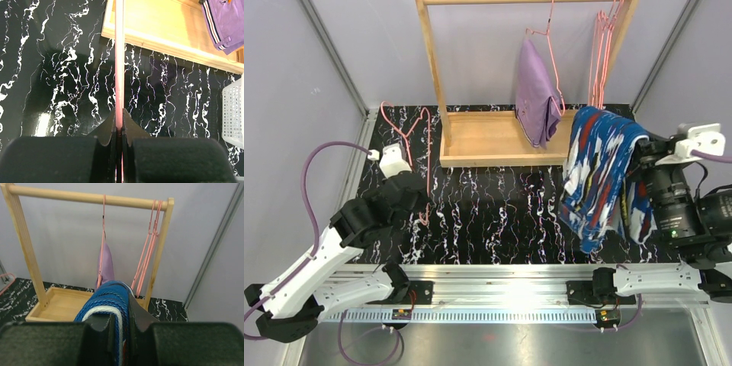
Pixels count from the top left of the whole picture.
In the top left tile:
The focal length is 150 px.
Question: distance from camera to the bench seen at (x=57, y=76) (inches)? Use a full sentence.
Answer: Looking through the camera, the bench seen at (x=57, y=76) is about 15.6 inches away.

Question: Report the depth difference of the point at (x=138, y=94) with respect to the point at (x=119, y=130). Answer in inches. Use a full sentence.
Answer: Measured from the camera, the point at (x=138, y=94) sits behind the point at (x=119, y=130) by 14.0 inches.

Question: Under 30 inches from the camera, the point at (x=37, y=26)? Answer yes or no.
Answer: Yes.

Question: What's the depth to the point at (x=195, y=124) (inches)? Use a full sentence.
Answer: The camera is separated from the point at (x=195, y=124) by 19.6 inches.

Question: Who's farther from the camera here, the point at (x=50, y=95) or the point at (x=222, y=128)? Use a full sentence.
Answer: Between the point at (x=50, y=95) and the point at (x=222, y=128), the greater distance from the camera belongs to the point at (x=222, y=128).

Question: Work out how far the point at (x=32, y=14) is from the camera's viewpoint. Answer in inches. Use a full sentence.
Answer: Along the camera's viewing axis, the point at (x=32, y=14) is 16.0 inches out.

Question: How far is the point at (x=195, y=124) from the bench seen at (x=57, y=76) (inches)? Use a full sentence.
Answer: The direct distance between the point at (x=195, y=124) and the bench seen at (x=57, y=76) works out to 17.9 inches.

